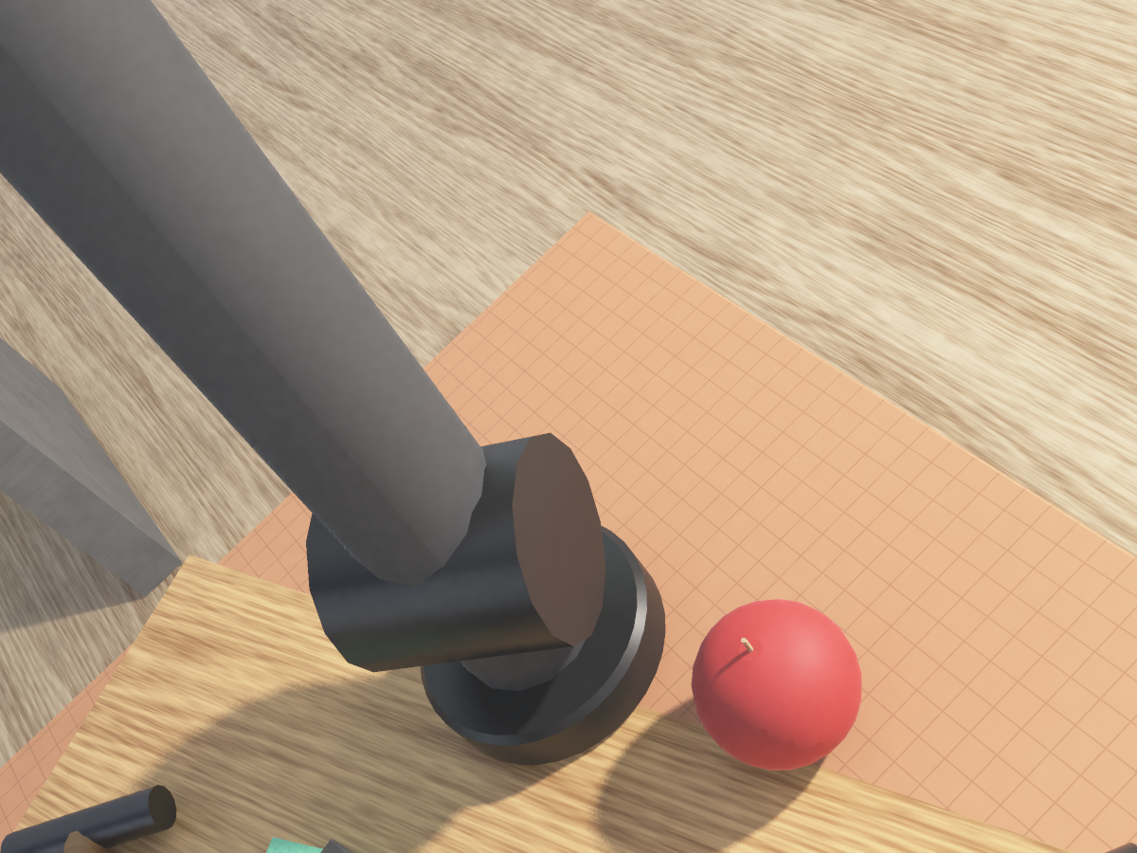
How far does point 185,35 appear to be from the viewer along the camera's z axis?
9.076 feet

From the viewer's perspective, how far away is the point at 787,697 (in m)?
0.64

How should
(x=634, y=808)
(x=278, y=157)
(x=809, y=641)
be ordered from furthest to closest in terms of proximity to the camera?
(x=278, y=157), (x=634, y=808), (x=809, y=641)

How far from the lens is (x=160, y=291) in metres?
0.53

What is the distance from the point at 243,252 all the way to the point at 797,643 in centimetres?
30.8

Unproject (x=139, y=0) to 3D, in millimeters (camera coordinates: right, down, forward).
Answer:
(-151, -150, 492)

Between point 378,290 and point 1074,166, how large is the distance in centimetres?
96.8

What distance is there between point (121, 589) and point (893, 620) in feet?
4.71

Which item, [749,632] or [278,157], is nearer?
[749,632]

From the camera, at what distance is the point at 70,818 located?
2.782 ft

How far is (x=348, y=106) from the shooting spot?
2363mm

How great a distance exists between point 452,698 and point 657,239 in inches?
46.21

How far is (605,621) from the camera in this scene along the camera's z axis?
750 millimetres

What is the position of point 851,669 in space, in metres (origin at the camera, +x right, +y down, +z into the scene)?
(0.133, 0.114, 0.660)

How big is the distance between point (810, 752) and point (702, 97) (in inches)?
57.62

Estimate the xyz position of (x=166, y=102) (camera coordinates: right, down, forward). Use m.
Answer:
(-0.143, -0.115, 0.497)

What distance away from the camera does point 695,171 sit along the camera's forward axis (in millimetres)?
1897

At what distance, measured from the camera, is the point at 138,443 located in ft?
6.85

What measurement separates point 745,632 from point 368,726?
0.884 ft

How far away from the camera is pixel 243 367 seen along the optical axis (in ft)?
1.84

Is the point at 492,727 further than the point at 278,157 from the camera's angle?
No

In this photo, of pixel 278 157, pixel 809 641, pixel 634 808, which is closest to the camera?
pixel 809 641
